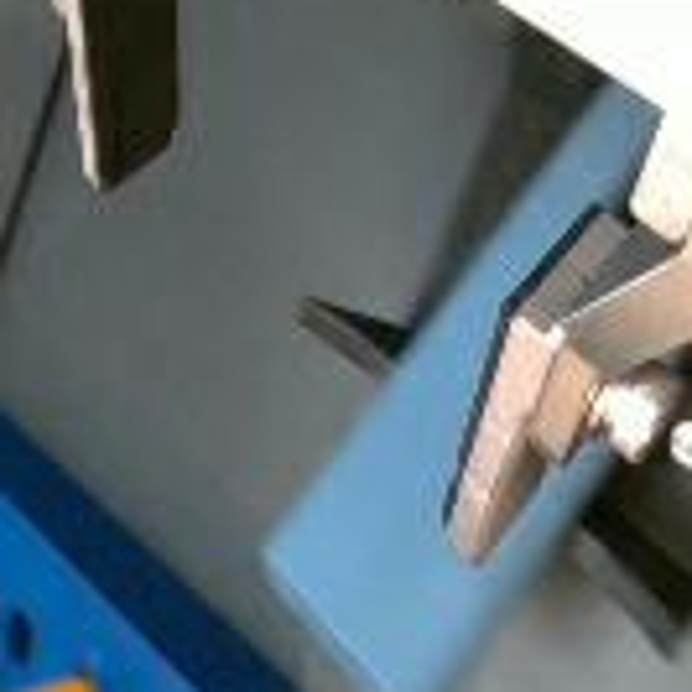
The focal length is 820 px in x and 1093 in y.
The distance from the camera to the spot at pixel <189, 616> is 328 mm.
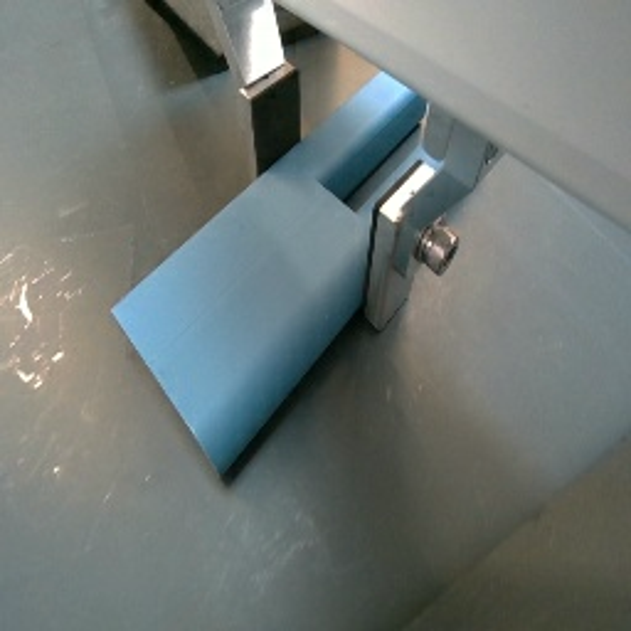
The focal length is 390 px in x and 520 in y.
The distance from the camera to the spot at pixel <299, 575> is 104 mm.
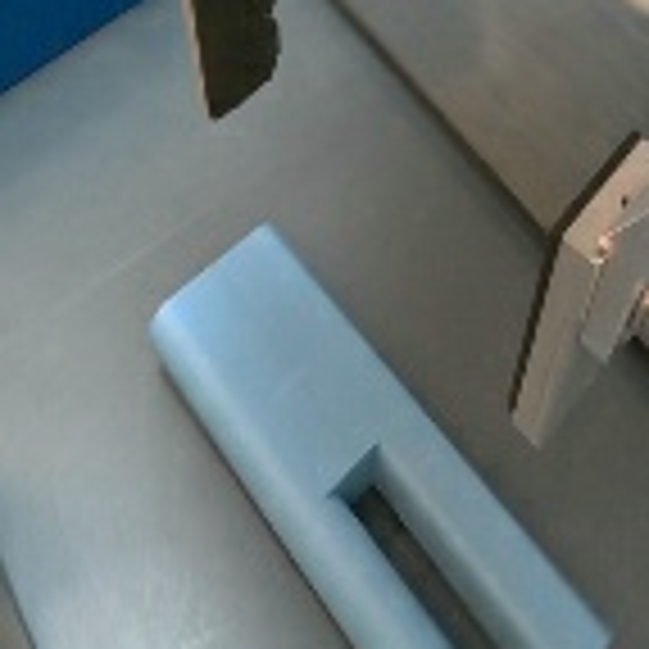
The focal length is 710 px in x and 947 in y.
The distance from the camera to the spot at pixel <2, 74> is 308 mm.
